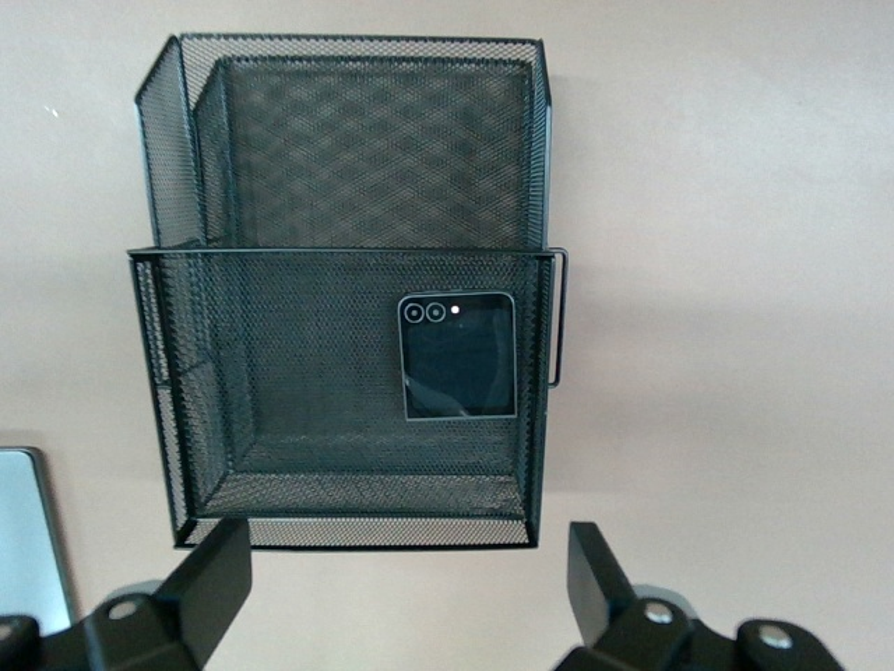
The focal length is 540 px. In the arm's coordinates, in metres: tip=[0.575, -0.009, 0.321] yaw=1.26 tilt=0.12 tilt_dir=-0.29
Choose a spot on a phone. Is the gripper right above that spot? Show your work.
Phone: at (457, 334)
Going straight down, the gripper lands at: (429, 366)
Offset right in the image ≈ 0.017 m
Offset up in the image ≈ 0.020 m
Image right, in the arm's axes = (cos(yaw), sin(yaw)) = (cos(1.26), sin(1.26)) = (0.306, 0.952)
Image up, in the arm's axes = (-sin(yaw), cos(yaw)) = (-0.952, 0.306)
Move = offset right × image right + offset up × image up = 0.017 × (0.306, 0.952) + 0.020 × (-0.952, 0.306) = (-0.014, 0.022) m
Target = tip + move = (0.575, -0.009) + (-0.014, 0.022) = (0.561, 0.013) m
Distance to move = √((-0.014)² + 0.022²) = 0.026 m
Lined up (within 0.02 m)? 0.026 ≥ 0.02, so no
